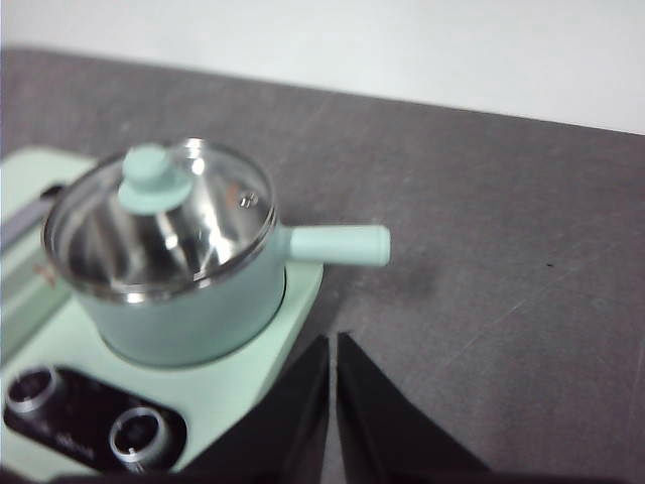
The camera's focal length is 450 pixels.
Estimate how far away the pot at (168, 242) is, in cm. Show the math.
Real size ≈ 14.8 cm
Opposite edges: (163, 147), (264, 325)
Apparent size = √((264 - 163)² + (325 - 147)²) = 205 px
Distance = focal length · real size / apparent size = 450 · 14.8 / 205 = 32.5 cm
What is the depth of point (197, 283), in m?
0.28
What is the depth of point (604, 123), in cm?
64.1
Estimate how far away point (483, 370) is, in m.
0.39
